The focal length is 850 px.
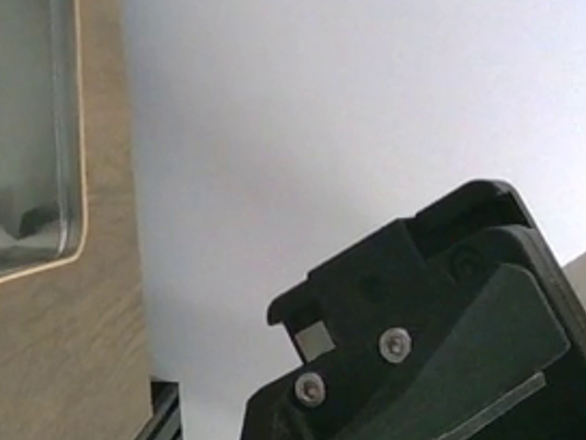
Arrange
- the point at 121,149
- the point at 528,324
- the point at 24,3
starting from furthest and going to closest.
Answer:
1. the point at 121,149
2. the point at 24,3
3. the point at 528,324

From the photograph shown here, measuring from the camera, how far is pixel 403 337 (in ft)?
0.536

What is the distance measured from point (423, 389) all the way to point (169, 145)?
0.591 meters

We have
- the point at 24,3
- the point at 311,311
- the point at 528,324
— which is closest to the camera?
the point at 528,324

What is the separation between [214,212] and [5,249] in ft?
0.996

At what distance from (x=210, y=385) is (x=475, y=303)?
627 millimetres

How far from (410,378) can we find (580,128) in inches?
22.33

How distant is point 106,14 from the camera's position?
2.001 feet

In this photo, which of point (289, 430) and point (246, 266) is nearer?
point (289, 430)

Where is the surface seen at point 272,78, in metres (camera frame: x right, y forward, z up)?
(-0.018, 0.683, 0.111)

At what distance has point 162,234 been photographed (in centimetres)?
72.2

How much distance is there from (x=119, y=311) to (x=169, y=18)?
237mm

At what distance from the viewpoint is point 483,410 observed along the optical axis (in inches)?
5.41

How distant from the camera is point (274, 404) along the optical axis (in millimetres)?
168

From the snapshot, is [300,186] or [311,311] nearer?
[311,311]

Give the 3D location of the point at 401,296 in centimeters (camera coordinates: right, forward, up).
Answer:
(2.2, 17.8, -1.6)

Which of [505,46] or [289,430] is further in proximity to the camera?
[505,46]

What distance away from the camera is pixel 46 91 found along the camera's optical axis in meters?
0.427

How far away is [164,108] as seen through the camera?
698mm

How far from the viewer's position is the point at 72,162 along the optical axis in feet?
1.400

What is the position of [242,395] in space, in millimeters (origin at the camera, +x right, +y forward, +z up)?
(-46, 751, -158)

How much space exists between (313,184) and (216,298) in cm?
13.2

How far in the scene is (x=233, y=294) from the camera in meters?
0.728
